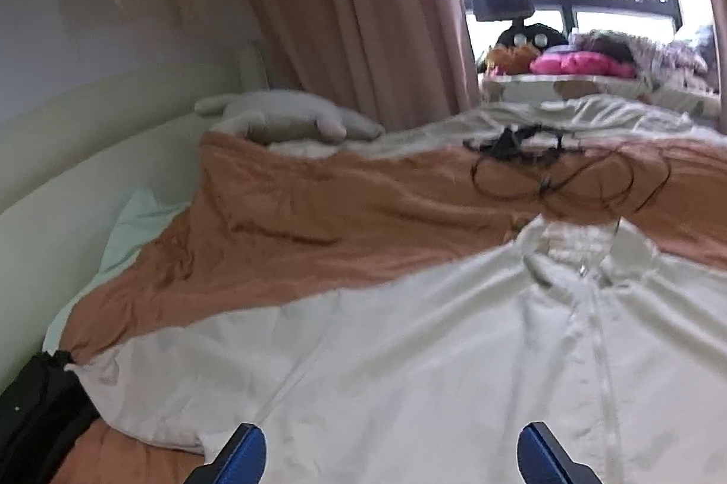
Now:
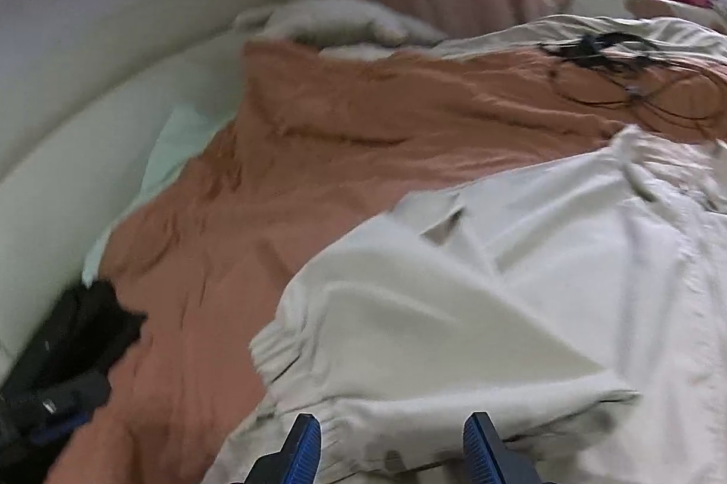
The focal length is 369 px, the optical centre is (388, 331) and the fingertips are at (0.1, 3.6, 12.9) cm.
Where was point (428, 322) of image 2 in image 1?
[353, 401]
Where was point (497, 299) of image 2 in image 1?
[408, 382]
